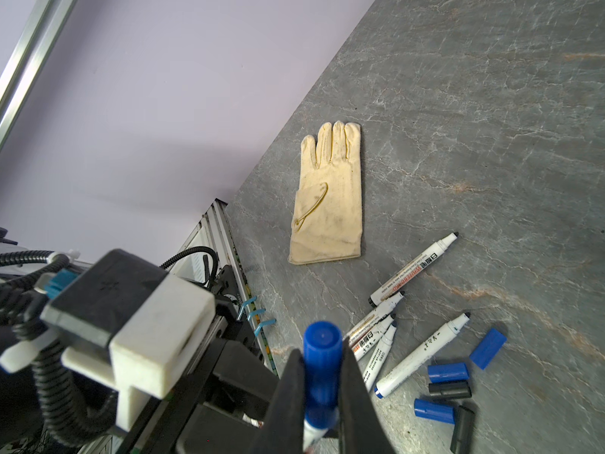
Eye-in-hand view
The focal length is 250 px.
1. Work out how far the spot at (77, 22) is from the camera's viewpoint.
42.0 cm.
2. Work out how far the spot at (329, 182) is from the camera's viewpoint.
42.0 cm.
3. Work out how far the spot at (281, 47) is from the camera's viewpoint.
53.3 cm.
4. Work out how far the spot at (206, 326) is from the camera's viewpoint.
11.6 cm.
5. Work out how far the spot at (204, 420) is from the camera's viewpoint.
13.4 cm.
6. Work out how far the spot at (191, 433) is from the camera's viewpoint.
13.0 cm.
